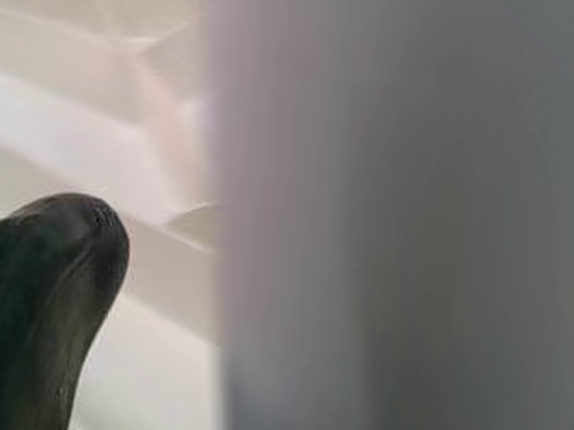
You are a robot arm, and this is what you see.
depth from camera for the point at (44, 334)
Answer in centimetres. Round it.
around 7 centimetres
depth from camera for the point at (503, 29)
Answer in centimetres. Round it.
around 5 centimetres
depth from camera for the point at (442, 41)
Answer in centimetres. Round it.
around 5 centimetres
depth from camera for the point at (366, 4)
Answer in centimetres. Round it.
around 5 centimetres
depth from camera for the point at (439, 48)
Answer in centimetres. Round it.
around 5 centimetres
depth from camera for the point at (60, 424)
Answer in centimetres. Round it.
around 8 centimetres
